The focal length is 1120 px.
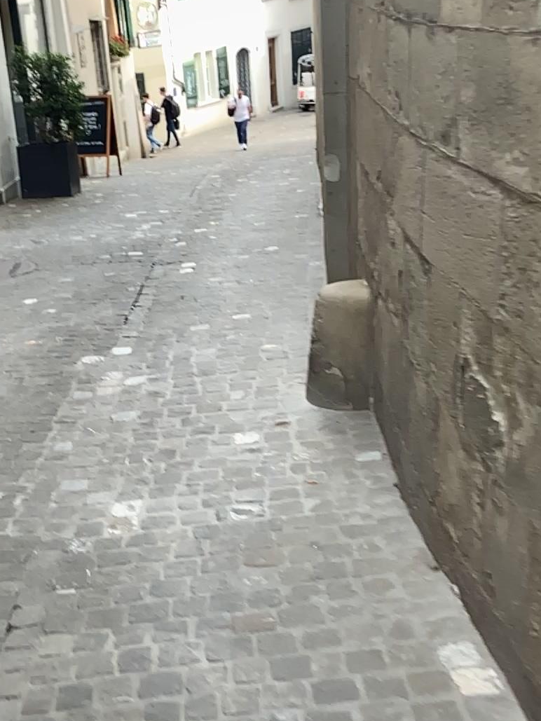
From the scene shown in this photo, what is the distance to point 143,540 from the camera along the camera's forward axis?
3.37m

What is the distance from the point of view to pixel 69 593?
3092 mm

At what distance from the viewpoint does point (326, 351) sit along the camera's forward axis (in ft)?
14.7

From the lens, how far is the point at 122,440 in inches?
165

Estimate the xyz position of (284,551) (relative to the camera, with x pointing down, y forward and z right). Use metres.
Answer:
(0.55, 3.24, 0.04)

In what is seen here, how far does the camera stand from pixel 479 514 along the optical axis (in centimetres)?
268

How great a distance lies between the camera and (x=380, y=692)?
8.29 feet

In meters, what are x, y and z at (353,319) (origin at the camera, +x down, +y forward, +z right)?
(-0.16, 4.40, 0.32)

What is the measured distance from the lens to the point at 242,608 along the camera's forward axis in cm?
294

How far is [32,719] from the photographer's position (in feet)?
8.29

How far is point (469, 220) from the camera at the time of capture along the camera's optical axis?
2.63 metres

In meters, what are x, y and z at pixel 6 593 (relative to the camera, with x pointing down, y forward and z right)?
(0.66, 3.10, -0.74)
